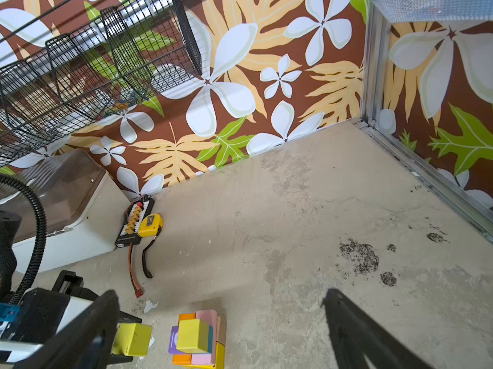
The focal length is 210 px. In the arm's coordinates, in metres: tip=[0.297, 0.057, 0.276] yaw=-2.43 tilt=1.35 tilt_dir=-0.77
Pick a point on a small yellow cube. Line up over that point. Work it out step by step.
Small yellow cube: pixel (193, 328)
Spot straight below the gripper: below the picture
Error right in the picture ≈ -0.104 m
Error up in the picture ≈ 0.050 m
Picture right, in the arm's axes = (cos(yaw), sin(yaw)) = (cos(-2.43), sin(-2.43)) = (-0.757, -0.653)
Picture up, in the arm's axes = (-sin(yaw), cos(yaw)) = (0.653, -0.757)
Move = error right × picture right + error up × picture up = -0.104 × (-0.757, -0.653) + 0.050 × (0.653, -0.757) = (0.111, 0.030) m
Goal = tip + move = (0.297, 0.057) + (0.111, 0.030) = (0.408, 0.087) m
Distance to move = √(0.111² + 0.030²) = 0.115 m
Lined up already (within 0.02 m)? 0.115 ≥ 0.02, so no
